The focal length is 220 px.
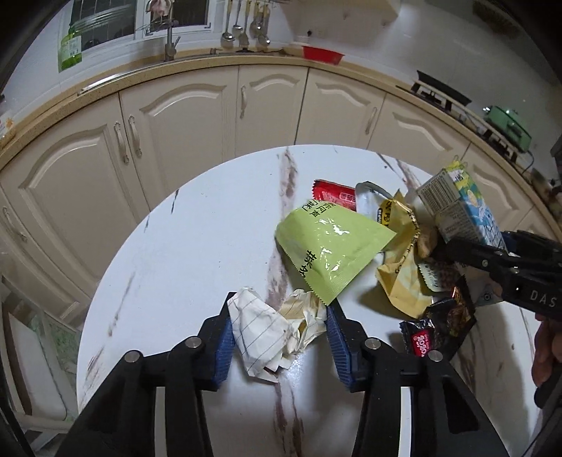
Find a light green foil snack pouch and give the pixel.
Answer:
[330, 246]

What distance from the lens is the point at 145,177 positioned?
2.284ft

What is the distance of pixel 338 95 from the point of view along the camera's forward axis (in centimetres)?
87.0

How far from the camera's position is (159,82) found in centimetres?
49.9

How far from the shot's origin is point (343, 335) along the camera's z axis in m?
0.088

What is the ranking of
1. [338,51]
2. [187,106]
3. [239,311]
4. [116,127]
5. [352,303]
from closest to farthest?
[239,311], [352,303], [116,127], [187,106], [338,51]

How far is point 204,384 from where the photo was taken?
0.215 ft

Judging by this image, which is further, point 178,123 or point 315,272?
point 178,123

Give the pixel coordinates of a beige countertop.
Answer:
[105,81]

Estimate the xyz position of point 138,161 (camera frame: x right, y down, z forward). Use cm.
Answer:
(-50.6, -27.0, 63.7)

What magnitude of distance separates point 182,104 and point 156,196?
37.7 cm

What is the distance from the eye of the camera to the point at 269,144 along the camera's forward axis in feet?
3.480

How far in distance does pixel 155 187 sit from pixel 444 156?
1153 mm

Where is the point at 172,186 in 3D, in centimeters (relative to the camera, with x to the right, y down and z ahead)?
(-44.6, -21.1, 81.4)

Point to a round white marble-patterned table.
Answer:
(168,253)

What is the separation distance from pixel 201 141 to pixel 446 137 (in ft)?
3.183

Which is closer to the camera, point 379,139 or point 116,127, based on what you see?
point 116,127

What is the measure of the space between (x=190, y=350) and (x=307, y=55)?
4.523 feet

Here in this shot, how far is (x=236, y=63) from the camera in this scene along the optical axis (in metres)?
0.624

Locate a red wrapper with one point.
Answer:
(334, 193)

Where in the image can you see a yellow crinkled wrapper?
(403,266)

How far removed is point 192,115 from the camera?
0.672m
